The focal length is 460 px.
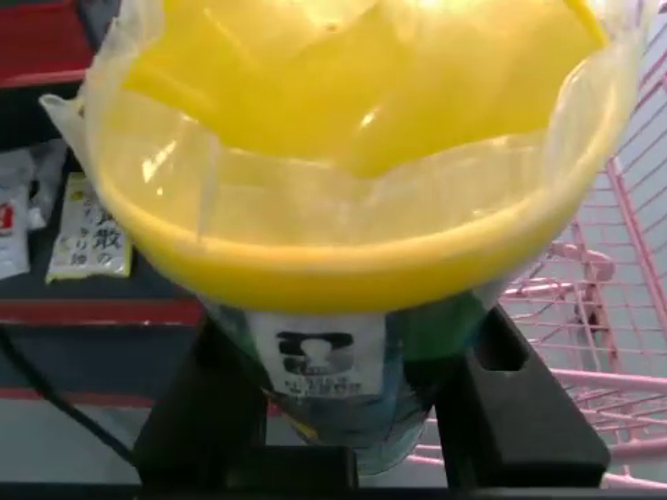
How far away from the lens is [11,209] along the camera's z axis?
0.68 meters

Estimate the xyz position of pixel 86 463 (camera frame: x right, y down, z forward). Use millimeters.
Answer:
(-545, 472, 977)

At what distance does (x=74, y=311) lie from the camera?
0.63 metres

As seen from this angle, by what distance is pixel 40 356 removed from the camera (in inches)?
40.62

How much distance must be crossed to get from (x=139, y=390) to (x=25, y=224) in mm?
454

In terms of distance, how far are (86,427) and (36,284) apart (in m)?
0.50

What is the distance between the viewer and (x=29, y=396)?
99.0 cm

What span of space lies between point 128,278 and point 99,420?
0.54m

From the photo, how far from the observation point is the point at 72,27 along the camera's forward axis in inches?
9.56

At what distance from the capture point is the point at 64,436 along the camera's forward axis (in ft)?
3.27

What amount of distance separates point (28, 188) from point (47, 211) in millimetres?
46

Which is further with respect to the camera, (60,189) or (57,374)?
(57,374)

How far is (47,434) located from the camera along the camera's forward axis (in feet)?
3.29

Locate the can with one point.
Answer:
[364, 153]

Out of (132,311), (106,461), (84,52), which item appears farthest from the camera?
(106,461)

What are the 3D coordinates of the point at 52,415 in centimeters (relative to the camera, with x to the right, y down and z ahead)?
(-65.0, 38.4, 101.6)

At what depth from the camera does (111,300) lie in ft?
2.06

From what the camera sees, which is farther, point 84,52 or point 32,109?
point 32,109
